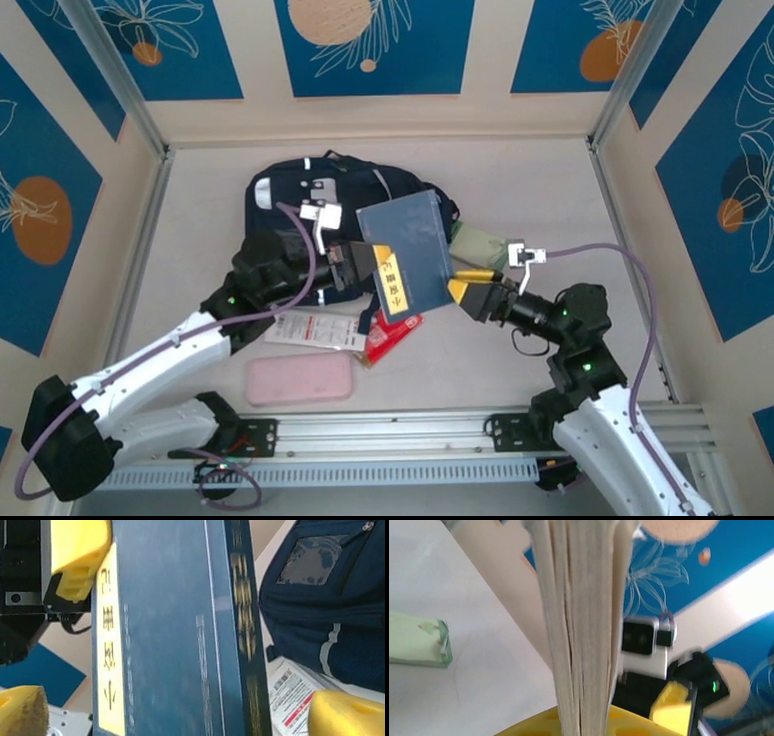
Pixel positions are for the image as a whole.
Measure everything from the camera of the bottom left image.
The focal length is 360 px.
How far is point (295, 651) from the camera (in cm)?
44.0
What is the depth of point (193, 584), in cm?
11.5
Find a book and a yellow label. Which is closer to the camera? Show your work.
Book: pixel (166, 586), depth: about 13.1 cm
Yellow label: pixel (111, 640), depth: about 17.6 cm
Depths: 13.1 < 17.6
Closer: book
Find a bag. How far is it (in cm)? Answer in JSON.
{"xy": [376, 558], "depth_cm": 36.0}
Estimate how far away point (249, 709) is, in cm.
9.3
